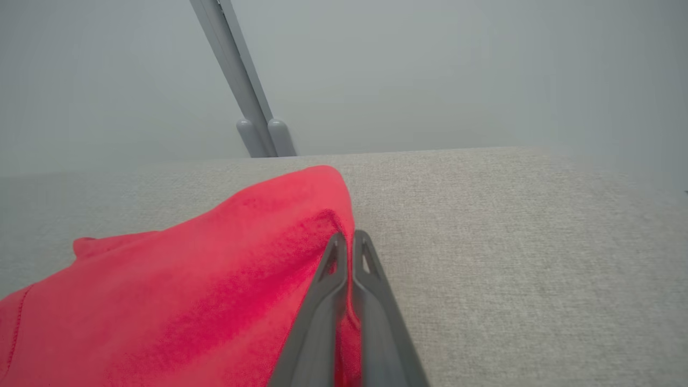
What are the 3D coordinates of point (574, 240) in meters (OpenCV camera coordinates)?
(0.153, 0.016, 0.170)

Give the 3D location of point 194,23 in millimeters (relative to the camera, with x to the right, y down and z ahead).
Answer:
(-248, -322, 428)

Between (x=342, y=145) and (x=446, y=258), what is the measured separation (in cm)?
45.4

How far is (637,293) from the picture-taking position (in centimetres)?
14.3

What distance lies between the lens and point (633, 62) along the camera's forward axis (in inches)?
15.04

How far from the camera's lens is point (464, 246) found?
17.5cm

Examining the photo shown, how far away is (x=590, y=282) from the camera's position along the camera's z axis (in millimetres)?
150

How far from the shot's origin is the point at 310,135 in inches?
22.48

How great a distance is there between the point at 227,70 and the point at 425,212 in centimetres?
48.3

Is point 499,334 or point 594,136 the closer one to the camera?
point 499,334

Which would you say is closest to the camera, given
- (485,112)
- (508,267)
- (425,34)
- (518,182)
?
(508,267)

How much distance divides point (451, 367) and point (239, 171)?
0.248 m

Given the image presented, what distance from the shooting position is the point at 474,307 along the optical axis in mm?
148

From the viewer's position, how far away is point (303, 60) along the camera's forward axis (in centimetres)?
45.1

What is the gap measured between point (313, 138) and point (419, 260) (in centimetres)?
46.4

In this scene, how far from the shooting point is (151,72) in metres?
0.498

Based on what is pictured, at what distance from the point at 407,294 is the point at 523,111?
49.1 cm

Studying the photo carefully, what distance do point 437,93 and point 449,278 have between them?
0.414 meters

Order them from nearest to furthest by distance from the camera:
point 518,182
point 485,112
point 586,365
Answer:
1. point 586,365
2. point 518,182
3. point 485,112

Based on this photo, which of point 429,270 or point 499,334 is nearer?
point 499,334

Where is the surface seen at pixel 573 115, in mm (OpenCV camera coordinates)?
(419, -184, 463)

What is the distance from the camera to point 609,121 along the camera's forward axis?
1.509 feet

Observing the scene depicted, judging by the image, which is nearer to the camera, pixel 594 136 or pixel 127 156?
pixel 594 136
